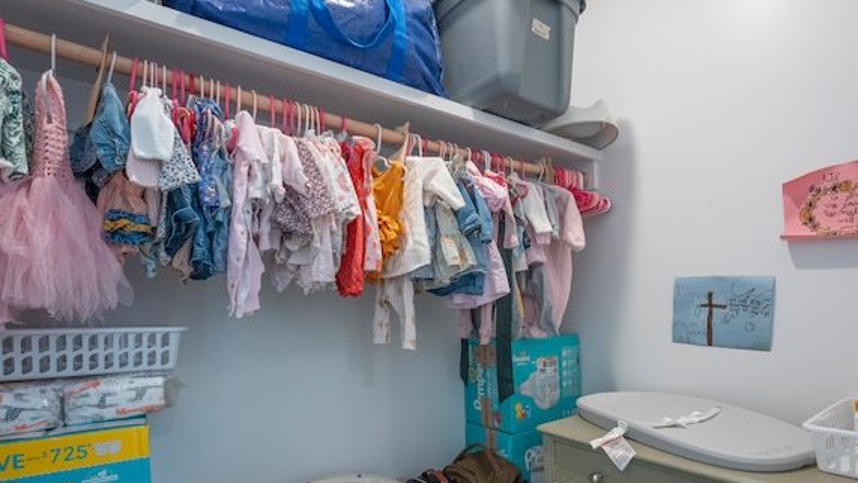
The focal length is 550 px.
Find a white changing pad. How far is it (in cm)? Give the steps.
Location: (706, 434)
Opposite edges: (577, 400), (812, 455)
Span in pixels = sqrt((812 - 577)^2 + (455 - 400)^2) = 241 px
Physical span: about 56.1 cm
Depth = focal length * physical span / span in pixels = 550 * 56.1 / 241 = 128.0 cm
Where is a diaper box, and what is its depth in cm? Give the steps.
Location: (522, 382)
Opposite edges: (465, 399), (580, 367)
Span in pixels = sqrt((580 - 465)^2 + (399 - 367)^2) = 119 px
Physical span: about 38.8 cm
Depth = focal length * physical span / span in pixels = 550 * 38.8 / 119 = 179.3 cm
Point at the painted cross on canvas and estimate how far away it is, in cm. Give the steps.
Location: (723, 312)
Opposite edges: (675, 312), (773, 310)
Span in pixels = sqrt((773 - 675)^2 + (312 - 310)^2) = 98 px
Physical span: about 27.6 cm
Depth = focal length * physical span / span in pixels = 550 * 27.6 / 98 = 154.9 cm
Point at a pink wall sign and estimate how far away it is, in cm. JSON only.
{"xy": [857, 202], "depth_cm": 132.3}
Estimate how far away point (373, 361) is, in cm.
172.8
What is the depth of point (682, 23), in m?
1.64
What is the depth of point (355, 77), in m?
1.29
